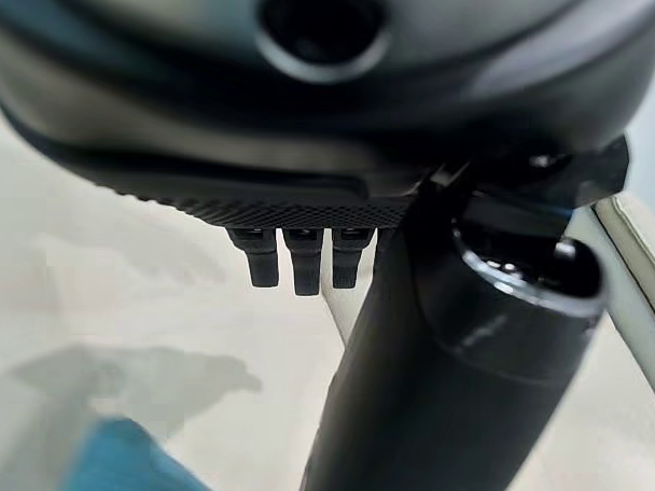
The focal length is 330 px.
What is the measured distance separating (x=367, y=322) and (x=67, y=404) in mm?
191

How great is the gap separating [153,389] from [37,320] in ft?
0.246

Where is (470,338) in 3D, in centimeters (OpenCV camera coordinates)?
(2.6, 1.7, 5.9)

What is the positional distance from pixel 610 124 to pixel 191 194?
0.078 metres

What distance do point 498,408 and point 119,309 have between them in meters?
0.223

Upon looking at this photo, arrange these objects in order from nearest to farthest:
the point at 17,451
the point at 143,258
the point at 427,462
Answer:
1. the point at 427,462
2. the point at 17,451
3. the point at 143,258

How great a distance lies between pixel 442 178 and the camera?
6.4cm

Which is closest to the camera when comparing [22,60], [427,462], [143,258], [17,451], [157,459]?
[22,60]

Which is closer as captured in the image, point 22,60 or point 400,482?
point 22,60

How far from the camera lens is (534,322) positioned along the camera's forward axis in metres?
0.055

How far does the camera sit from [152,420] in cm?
20.2

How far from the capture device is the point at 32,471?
15.8cm

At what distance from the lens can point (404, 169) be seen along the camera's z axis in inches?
2.38

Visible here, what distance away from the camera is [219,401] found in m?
0.236

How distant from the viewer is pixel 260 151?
59 mm

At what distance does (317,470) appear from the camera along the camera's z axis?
8.7 centimetres

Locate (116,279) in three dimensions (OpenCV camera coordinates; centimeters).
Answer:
(-13.7, 2.2, 21.6)

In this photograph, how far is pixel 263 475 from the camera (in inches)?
9.42

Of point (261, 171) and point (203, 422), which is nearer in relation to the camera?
point (261, 171)

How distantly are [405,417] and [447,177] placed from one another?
0.165 feet

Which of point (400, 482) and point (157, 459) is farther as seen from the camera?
point (157, 459)

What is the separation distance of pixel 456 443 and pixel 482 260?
1.51 inches

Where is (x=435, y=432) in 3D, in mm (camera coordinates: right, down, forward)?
(22, 39, 65)
